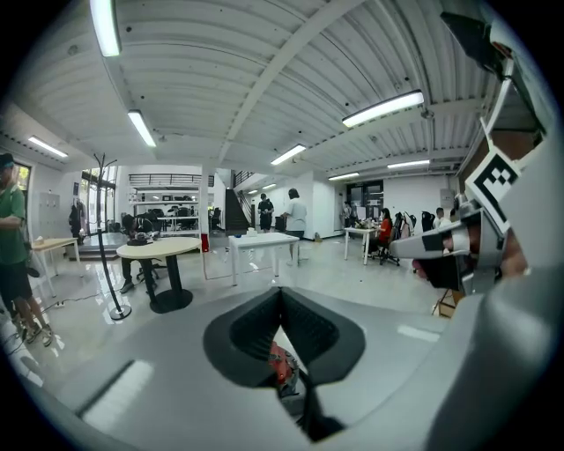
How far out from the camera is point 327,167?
4385 millimetres

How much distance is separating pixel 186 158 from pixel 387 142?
207.01 inches

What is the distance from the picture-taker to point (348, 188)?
5.392m

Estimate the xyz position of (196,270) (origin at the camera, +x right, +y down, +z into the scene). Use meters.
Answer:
(-1.544, 0.789, 2.146)

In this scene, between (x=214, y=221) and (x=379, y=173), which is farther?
(x=214, y=221)

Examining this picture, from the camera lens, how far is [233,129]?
2.074m

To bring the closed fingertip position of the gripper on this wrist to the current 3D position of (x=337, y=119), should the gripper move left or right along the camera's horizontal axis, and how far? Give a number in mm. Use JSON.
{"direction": "right", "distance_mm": 1014}

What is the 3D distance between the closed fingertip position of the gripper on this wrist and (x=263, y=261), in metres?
2.842

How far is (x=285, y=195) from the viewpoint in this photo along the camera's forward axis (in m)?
5.902

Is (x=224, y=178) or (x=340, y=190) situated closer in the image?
(x=340, y=190)

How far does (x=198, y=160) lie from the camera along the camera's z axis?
130.11 inches

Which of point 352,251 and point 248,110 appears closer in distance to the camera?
point 248,110

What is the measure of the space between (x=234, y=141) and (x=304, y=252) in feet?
9.306

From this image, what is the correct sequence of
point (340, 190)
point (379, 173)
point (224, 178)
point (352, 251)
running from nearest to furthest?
1. point (352, 251)
2. point (379, 173)
3. point (340, 190)
4. point (224, 178)

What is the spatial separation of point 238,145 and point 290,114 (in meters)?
1.637

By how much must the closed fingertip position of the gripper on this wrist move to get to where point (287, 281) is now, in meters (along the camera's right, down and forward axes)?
(0.107, 0.778, 1.868)

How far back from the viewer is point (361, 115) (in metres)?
1.319

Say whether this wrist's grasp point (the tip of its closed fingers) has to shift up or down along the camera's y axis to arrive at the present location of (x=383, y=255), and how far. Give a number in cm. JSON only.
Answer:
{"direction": "down", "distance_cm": 54.6}

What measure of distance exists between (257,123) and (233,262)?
2.494 m

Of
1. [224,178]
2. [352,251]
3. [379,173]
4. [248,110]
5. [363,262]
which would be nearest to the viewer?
[248,110]

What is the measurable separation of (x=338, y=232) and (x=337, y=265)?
11.646 feet

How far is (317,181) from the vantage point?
4789 mm

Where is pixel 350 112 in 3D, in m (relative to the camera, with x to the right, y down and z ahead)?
(1.173, -1.947, 1.660)

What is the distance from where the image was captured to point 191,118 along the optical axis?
5.531 ft

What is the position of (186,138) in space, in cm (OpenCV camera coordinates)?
(-210.6, -200.8, 228.5)

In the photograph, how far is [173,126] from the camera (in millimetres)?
1739

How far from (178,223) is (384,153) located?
660.4cm
